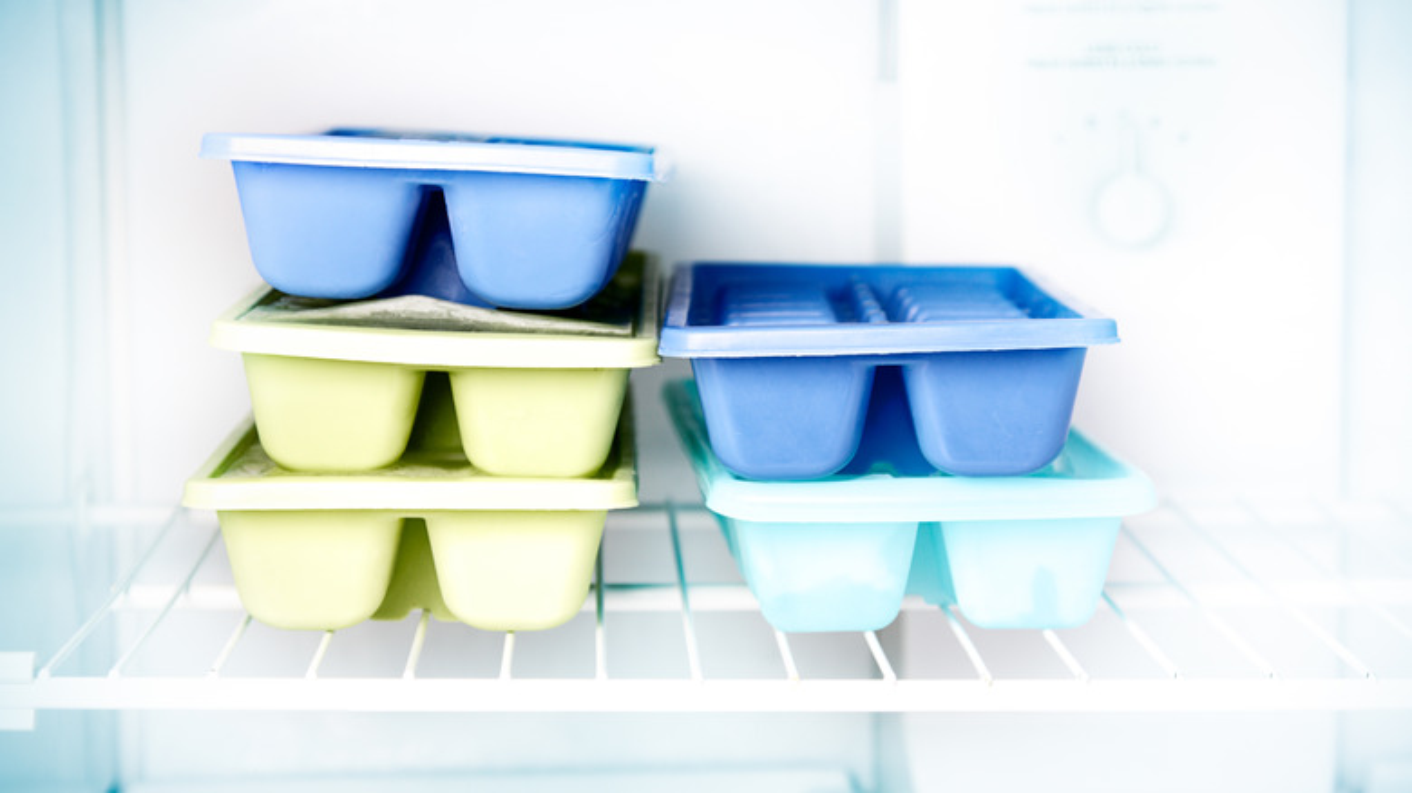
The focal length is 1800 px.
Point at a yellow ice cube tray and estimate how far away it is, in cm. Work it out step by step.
Pixel: (411, 536)
Edge pixels: (183, 500), (636, 504)
Apparent size = √((636 - 183)² + (504 - 500)²) = 453 px
True size ≈ 11.5 cm
Depth = focal length × true size / apparent size = 1800 × 11.5 / 453 = 45.7 cm
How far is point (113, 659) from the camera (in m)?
0.556
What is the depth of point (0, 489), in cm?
52.3
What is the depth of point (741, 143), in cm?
54.9
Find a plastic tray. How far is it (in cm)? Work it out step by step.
Pixel: (918, 529)
Edge pixels: (708, 507), (1114, 540)
Apparent size = √((1114 - 708)² + (540 - 507)²) = 407 px
True size ≈ 10.4 cm
Depth = focal length × true size / apparent size = 1800 × 10.4 / 407 = 46.0 cm
